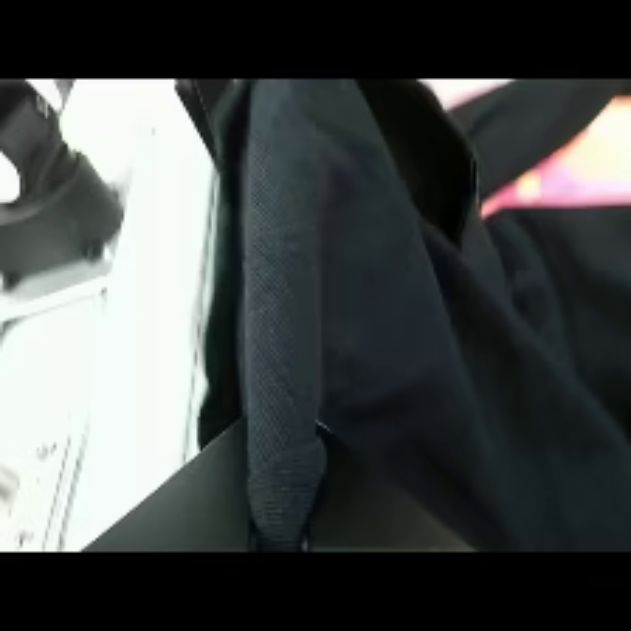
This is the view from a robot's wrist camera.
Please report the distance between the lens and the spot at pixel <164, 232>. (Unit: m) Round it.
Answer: about 0.69 m
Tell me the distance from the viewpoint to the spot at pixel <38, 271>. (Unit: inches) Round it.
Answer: about 28 in
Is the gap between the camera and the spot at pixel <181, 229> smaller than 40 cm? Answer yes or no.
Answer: no
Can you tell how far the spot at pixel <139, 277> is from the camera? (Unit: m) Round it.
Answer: about 0.65 m
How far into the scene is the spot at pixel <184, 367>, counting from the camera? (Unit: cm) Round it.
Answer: about 54 cm
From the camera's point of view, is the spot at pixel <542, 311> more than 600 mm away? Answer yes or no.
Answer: no
